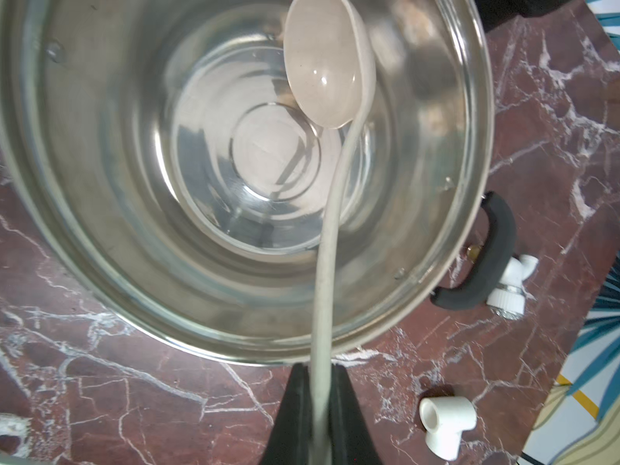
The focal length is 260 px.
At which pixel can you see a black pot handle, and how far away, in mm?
(492, 258), 178 mm

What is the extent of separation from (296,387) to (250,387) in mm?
233

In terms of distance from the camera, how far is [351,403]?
0.074 m

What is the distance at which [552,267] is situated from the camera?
36.8 cm

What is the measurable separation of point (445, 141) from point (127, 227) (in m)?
0.222

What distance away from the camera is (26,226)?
21.9 cm

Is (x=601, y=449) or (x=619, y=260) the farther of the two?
(x=619, y=260)

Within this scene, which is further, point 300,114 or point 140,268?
point 300,114

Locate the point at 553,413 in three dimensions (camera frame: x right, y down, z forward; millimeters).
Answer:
(426, 295, 438)

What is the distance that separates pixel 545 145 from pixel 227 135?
406mm

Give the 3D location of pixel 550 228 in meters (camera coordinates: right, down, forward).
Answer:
(0.347, -0.005, 0.357)

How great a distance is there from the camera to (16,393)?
0.232 m

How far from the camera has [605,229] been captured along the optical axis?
15.18 inches

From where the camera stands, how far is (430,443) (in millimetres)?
324

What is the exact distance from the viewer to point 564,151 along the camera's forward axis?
1.130 ft

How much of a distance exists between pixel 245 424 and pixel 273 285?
0.169 metres

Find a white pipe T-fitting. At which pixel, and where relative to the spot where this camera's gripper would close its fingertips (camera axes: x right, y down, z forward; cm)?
(446,422), offset (15.9, 16.3, 21.2)

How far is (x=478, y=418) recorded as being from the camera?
1.209ft

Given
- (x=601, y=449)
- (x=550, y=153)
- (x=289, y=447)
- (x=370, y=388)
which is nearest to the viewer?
(x=289, y=447)
